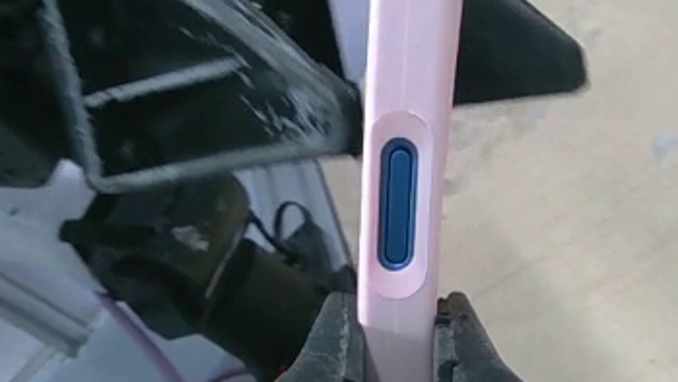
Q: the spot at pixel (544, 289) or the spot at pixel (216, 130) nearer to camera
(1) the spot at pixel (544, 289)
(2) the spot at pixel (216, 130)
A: 2
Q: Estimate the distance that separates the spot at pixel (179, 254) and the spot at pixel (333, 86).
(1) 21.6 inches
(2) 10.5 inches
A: 2
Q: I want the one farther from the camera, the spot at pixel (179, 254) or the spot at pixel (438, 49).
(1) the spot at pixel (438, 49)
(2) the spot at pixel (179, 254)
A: 2
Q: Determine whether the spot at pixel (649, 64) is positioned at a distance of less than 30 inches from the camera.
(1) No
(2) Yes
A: 2
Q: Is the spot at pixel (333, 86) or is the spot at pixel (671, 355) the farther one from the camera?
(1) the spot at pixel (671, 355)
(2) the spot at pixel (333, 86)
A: 1
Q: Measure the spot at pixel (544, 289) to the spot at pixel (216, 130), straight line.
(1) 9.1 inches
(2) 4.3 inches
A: 1
